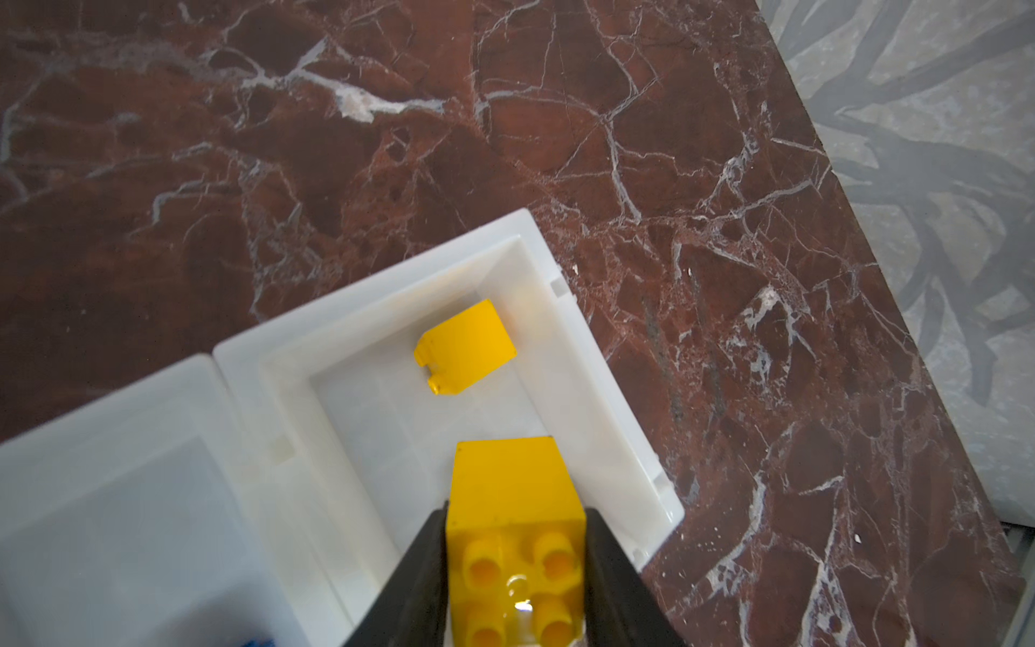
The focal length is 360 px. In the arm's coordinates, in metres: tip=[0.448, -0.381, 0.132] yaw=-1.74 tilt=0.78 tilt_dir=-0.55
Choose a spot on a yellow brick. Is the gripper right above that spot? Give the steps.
Yellow brick: at (515, 520)
Going straight down, the gripper lands at: (515, 527)
Offset right in the image ≈ -0.005 m
Offset up in the image ≈ 0.005 m
Image right, in the arm's axes = (cos(yaw), sin(yaw)) = (cos(-1.74), sin(-1.74)) = (-0.168, -0.986)
Image up, in the arm's axes = (-sin(yaw), cos(yaw)) = (0.986, -0.168)
Move = offset right · image right + offset up · image up = -0.005 · (-0.168, -0.986) + 0.005 · (0.986, -0.168) = (0.006, 0.004) m
Target = tip + move = (0.448, -0.381) + (0.006, 0.004) = (0.454, -0.377) m
Length of the move = √(0.006² + 0.004²) = 0.007 m
Lined up (within 0.02 m)? 0.007 < 0.02, so yes
